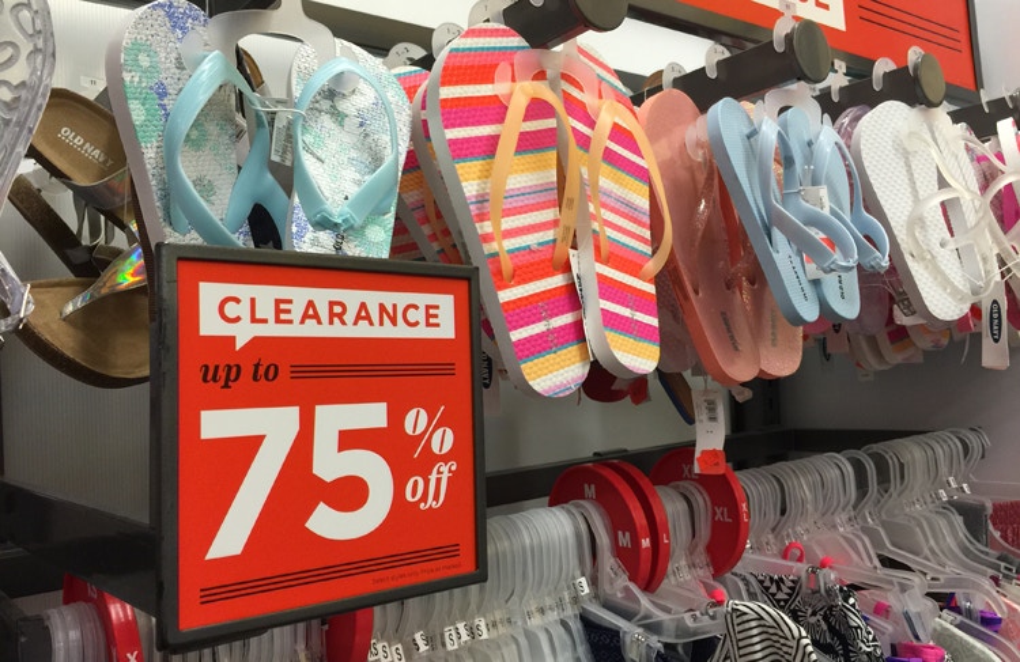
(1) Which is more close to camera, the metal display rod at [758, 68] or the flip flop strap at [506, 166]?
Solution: The flip flop strap.
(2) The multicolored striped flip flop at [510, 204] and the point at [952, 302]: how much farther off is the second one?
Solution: 27.4 cm.
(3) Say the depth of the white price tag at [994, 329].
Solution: 127.8 cm.
